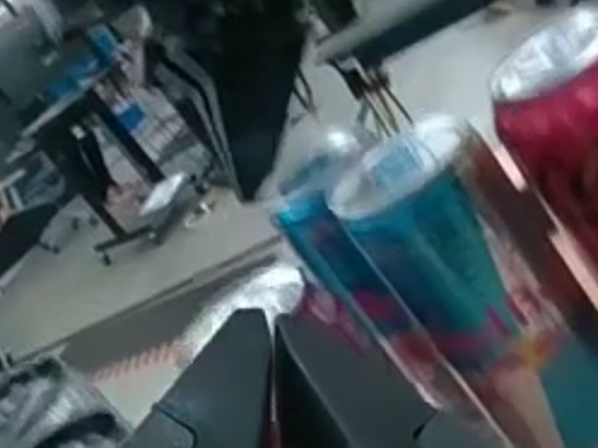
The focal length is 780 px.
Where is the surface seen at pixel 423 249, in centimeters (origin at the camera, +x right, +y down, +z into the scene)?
(3.7, 0.8, 24.7)

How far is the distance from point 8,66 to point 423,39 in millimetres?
3472

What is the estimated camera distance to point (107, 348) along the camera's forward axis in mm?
3421

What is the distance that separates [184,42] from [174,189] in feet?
13.504

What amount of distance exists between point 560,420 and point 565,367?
0.065ft

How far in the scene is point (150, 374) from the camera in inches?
116.81

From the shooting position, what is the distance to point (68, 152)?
14.172 feet

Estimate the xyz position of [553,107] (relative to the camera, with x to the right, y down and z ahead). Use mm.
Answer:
(78, -36, 253)

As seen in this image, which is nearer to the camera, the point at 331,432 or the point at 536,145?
the point at 331,432

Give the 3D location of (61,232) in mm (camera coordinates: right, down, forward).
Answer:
(-1659, 59, 5291)

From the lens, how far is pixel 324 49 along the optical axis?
113.0 cm

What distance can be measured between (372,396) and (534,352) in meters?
0.194

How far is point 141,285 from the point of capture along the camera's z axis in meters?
3.826

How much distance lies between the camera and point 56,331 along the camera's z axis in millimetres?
4011

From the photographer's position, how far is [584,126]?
0.822 feet

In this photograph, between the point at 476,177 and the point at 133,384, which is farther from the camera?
the point at 133,384

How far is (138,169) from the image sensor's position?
15.144 ft

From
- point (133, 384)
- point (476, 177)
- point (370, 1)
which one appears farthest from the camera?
point (133, 384)

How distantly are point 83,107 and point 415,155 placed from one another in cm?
425.0

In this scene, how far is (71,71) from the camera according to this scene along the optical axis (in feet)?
13.791

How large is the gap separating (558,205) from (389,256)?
0.066 meters

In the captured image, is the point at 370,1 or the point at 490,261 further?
the point at 370,1

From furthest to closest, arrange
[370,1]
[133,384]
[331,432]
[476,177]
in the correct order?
[133,384]
[370,1]
[476,177]
[331,432]
